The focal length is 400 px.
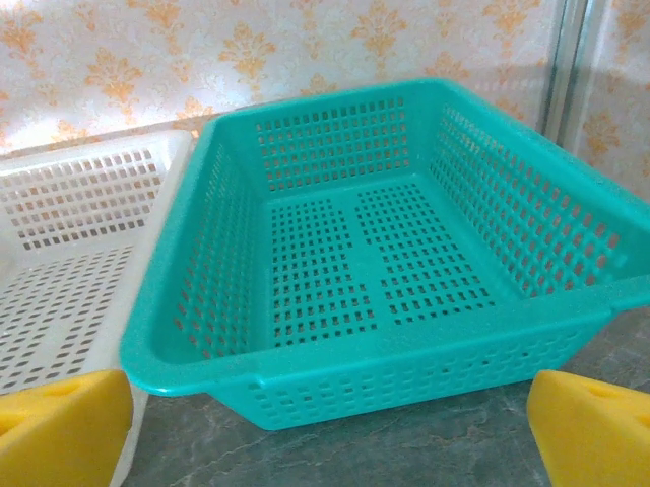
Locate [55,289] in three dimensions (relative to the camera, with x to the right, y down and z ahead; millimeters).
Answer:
(-264, 48, 380)

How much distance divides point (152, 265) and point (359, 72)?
0.329 meters

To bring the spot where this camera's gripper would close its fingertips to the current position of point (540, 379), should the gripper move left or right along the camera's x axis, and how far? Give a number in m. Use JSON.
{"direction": "right", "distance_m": 0.047}

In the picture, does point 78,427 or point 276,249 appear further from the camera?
point 276,249

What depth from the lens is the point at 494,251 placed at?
1.054 feet

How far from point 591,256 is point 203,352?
22.3 cm

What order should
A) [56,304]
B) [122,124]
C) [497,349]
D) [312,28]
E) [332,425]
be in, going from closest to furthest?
[497,349]
[332,425]
[56,304]
[312,28]
[122,124]

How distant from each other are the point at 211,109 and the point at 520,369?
1.296 feet

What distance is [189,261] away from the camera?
0.238m

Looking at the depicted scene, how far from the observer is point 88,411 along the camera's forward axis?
0.079 meters

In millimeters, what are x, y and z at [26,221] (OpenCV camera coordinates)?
(-325, -20, 423)

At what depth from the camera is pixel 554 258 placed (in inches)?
9.93

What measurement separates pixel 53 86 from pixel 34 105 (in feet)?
0.103

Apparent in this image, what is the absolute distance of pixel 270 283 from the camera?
34.6 centimetres

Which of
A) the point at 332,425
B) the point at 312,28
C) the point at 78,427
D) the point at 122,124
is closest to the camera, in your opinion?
the point at 78,427

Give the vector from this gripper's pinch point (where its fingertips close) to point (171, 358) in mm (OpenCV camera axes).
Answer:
(-73, 19, 88)

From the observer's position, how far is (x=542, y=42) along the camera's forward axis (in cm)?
44.4

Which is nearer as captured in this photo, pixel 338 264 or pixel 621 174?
pixel 338 264

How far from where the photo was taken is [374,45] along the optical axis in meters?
0.427

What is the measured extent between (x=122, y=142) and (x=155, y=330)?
30.2 cm

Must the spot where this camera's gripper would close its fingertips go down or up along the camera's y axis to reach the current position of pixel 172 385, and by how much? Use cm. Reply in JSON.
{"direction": "down", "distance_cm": 2.0}

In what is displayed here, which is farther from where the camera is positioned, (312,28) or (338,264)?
(312,28)

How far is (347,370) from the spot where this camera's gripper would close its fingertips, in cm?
5.8

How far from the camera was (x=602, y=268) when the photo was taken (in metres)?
0.215

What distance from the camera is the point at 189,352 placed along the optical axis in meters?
0.199

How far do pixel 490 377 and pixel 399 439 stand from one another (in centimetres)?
6.3

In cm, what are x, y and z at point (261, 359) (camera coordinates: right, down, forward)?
(-2.7, 4.7, 15.6)
